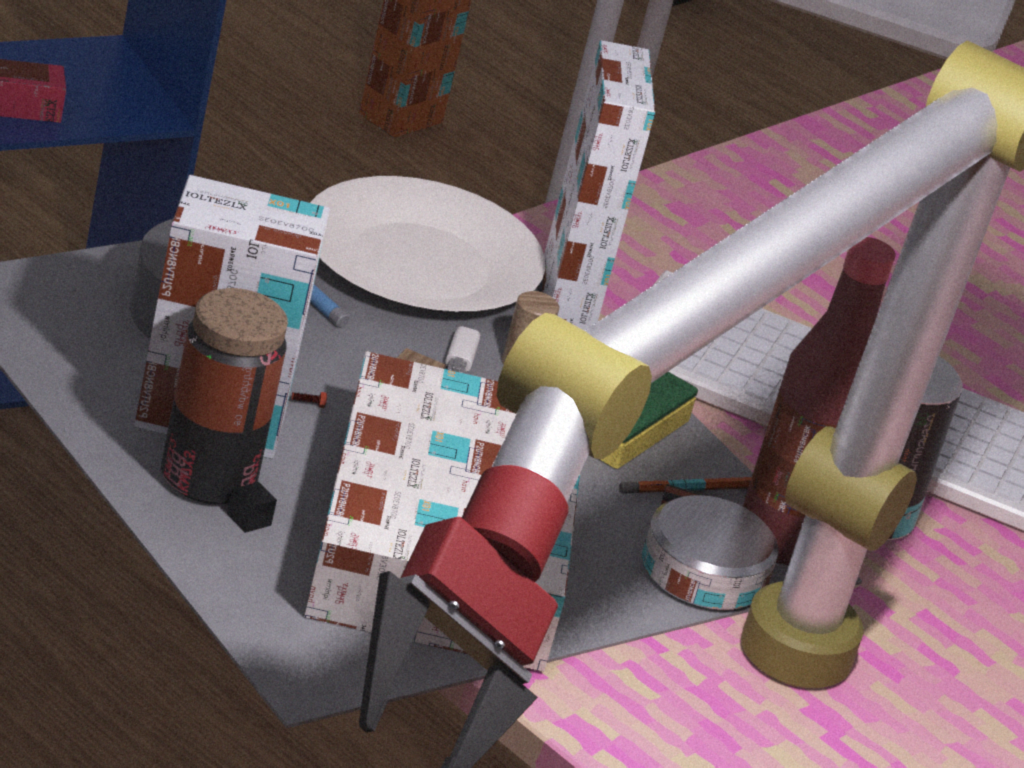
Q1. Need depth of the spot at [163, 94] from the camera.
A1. roughly 3.34 m

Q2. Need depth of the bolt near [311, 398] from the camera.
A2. roughly 2.24 m

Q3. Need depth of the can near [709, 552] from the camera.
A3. roughly 2.14 m

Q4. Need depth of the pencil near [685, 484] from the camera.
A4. roughly 2.25 m

